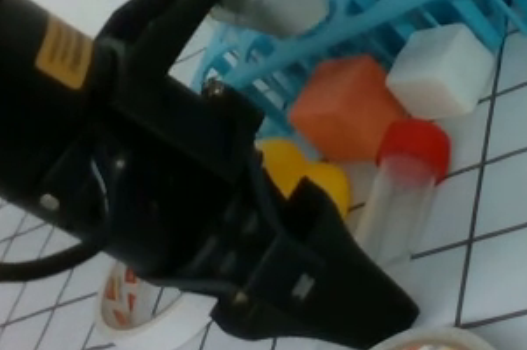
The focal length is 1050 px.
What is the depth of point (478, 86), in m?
0.439
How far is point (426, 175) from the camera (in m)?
0.417
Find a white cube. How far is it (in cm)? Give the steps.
Position in the image: (440, 74)
Edges: (407, 107), (475, 39)
Size in pixels = sqrt((475 - 407)^2 + (107 - 39)^2) = 96 px
True size ≈ 4.0 cm
Distance from the camera = focal length * true size / size in pixels = 1050 * 4.0 / 96 = 43.8 cm
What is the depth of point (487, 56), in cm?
44.4
